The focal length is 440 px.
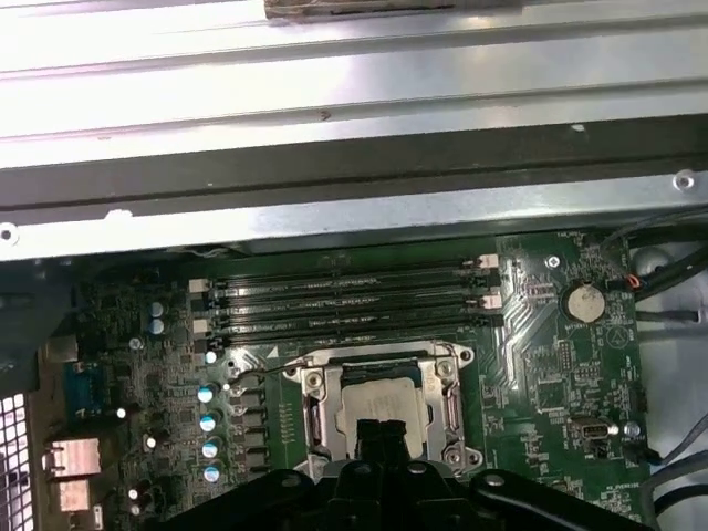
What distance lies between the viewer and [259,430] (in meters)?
0.230

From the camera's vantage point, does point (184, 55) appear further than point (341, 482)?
Yes

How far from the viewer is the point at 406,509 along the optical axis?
0.102 meters

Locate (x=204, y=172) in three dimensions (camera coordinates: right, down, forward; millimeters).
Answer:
(-29, -19, 87)

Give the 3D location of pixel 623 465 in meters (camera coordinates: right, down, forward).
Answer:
(0.148, 0.106, 0.236)

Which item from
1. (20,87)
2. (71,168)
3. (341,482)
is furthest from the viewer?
(20,87)

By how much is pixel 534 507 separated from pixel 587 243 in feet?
0.591

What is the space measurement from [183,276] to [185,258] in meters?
0.012

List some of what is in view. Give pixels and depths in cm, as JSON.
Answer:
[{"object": "cpu cover", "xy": [312, 404], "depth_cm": 23.2}]

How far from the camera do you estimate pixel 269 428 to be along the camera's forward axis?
0.769 feet

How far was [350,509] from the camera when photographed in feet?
0.306

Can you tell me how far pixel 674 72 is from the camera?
0.262m

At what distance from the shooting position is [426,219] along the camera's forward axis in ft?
0.291

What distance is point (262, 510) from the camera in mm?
100

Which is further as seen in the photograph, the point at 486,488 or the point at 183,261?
the point at 183,261

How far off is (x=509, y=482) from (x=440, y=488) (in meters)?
0.017

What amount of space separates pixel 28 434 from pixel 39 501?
32 millimetres

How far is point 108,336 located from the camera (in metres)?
0.235
